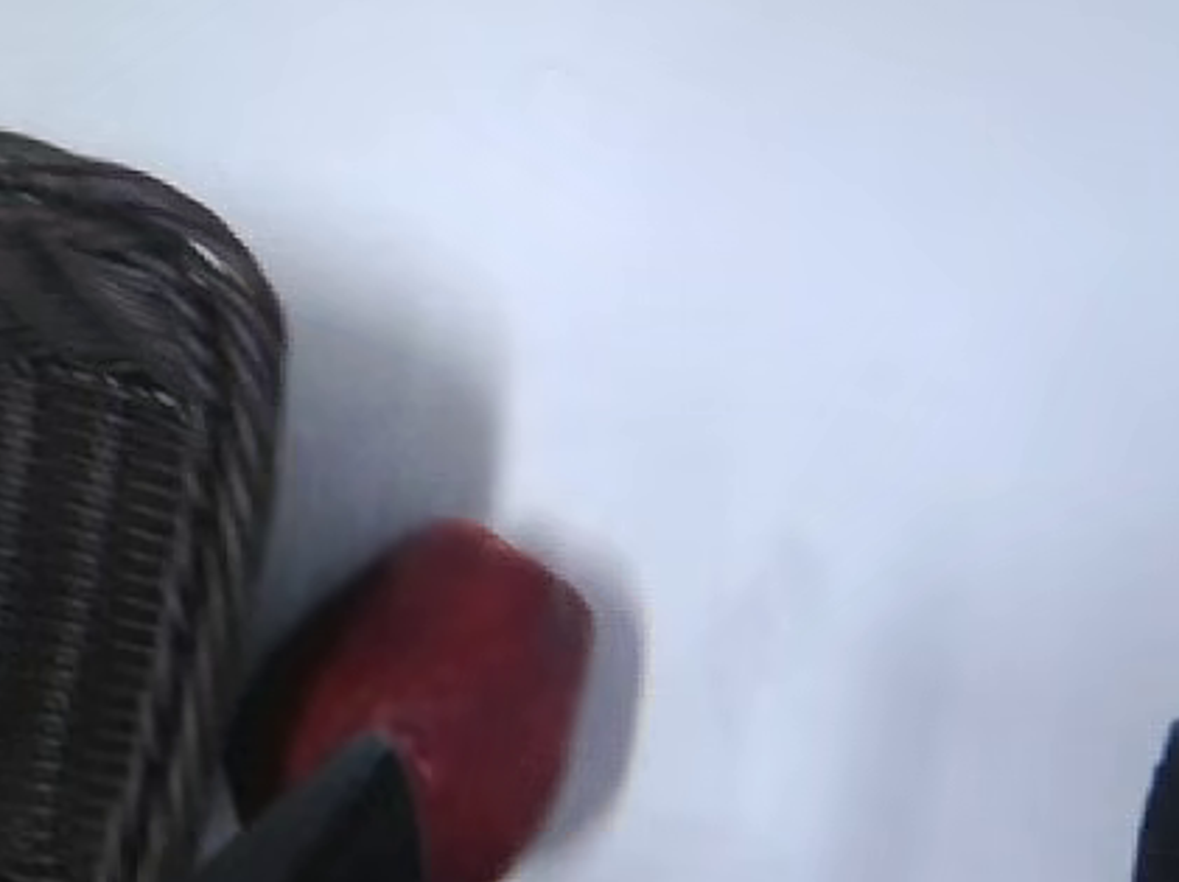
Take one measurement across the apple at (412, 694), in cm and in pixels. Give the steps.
Physical span ≈ 6.5 cm
Edge pixels: (290, 638), (567, 765)
Apparent span = √((567 - 290)² + (765 - 638)²) = 305 px
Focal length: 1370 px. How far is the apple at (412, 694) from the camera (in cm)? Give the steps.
Distance = focal length × physical span / apparent span = 1370 × 6.5 / 305 = 29.2 cm
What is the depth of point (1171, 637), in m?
0.349
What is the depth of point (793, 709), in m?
0.348
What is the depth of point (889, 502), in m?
0.346
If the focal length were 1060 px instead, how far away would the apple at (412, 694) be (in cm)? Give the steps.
Distance = focal length × physical span / apparent span = 1060 × 6.5 / 305 = 22.6 cm
